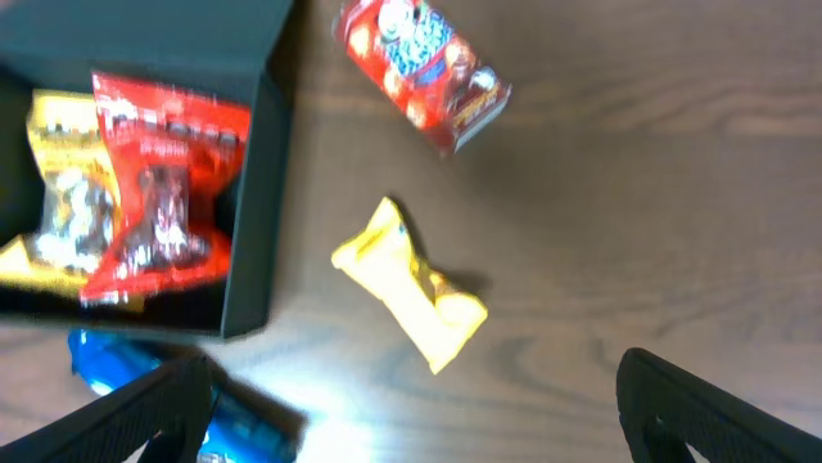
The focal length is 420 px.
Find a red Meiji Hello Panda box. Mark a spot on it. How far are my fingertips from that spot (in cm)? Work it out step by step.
Where the fingertips would meet: pixel (406, 383), depth ≈ 9.5 cm
Red Meiji Hello Panda box: pixel (446, 89), depth ≈ 32.4 cm
Forward = object depth − fingertip depth = 32.4 − 9.5 = 22.9 cm
Right of the fingertips ≈ 3.1 cm
Down from the fingertips ≈ -14.4 cm
Straight-line distance = √(forward² + right² + down²) = √(22.9² + 3.1² + (-14.4)²) = 27.2 cm
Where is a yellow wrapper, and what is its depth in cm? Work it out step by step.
Pixel: (441, 314)
Edge pixels: (362, 233), (464, 343)
Span in the image = √((464 − 362)² + (343 − 233)²) = 150 px
Actual span ≈ 11.6 cm
Distance from the camera = focal length × actual span / span in the image = 420 × 11.6 / 150 = 32.5 cm
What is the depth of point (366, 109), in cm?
36.0
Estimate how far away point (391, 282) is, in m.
0.308
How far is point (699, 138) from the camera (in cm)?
36.4
